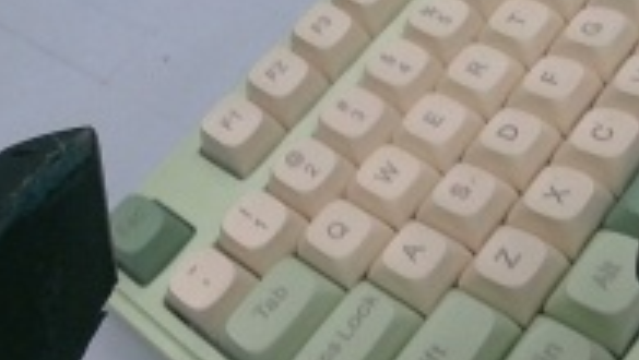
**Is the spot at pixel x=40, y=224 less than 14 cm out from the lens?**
Yes

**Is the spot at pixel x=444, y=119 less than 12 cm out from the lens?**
No

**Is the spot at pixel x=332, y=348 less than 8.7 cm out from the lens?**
No

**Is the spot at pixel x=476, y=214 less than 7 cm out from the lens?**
No

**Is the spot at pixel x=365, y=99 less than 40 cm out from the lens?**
Yes

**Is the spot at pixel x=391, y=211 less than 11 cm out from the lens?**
No

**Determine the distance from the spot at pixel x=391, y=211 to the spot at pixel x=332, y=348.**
Approximately 3.7 cm

